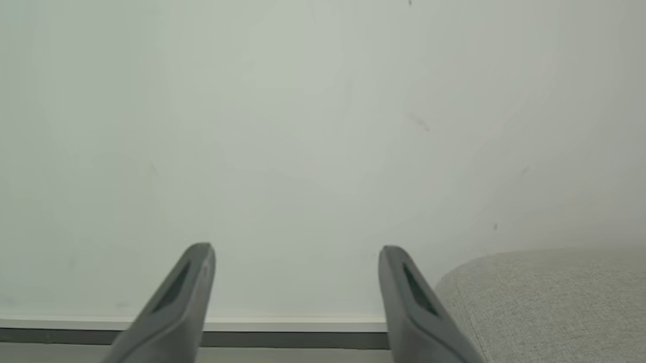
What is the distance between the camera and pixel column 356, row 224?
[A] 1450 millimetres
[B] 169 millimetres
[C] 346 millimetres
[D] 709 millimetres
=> D
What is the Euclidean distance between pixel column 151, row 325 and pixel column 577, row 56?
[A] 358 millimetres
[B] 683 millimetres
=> B
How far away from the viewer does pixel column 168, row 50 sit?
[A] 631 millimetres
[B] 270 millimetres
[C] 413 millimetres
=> A
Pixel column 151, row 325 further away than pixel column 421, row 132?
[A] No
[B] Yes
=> A
